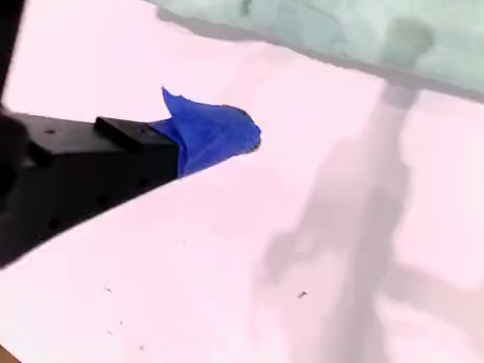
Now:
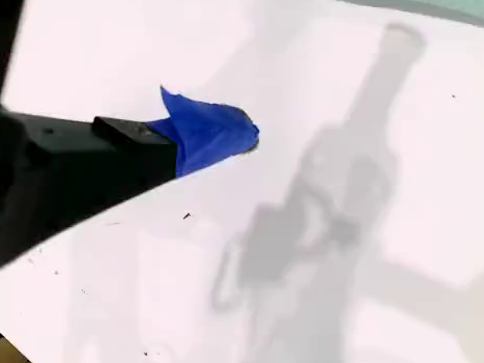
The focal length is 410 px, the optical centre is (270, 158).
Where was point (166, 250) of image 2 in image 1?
[272, 319]
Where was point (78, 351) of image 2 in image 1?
out of view
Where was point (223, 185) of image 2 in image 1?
[343, 250]
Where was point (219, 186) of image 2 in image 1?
[338, 250]
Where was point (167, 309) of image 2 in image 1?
out of view
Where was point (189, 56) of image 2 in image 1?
[281, 101]
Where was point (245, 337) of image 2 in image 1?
out of view
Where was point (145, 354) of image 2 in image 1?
out of view
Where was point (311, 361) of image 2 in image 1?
out of view
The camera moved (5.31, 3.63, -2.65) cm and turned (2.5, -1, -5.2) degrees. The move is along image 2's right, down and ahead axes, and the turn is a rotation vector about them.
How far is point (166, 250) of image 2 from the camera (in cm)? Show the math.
Match in image 1: (272, 319)
Lens distortion: small
Corrected for the turn = (272, 319) rotated by (-2.5, 1, 5.2) degrees = (264, 340)
Disparity in x = 264 - 166 = 98 px
Pixels from centre = 264 - 270 = -6 px
Depth = (focal length · move right - pixels from centre · move ahead) / disparity = (410 · 5.31 - (-6) · (-2.65)) / 98 = (2177.1 - 15.9) / 98 = 2161.2 / 98 = 22.1 cm
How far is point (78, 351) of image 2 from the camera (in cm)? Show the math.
Match in image 1: out of view, so can't triangulate
Depth ≈ 25.1 cm
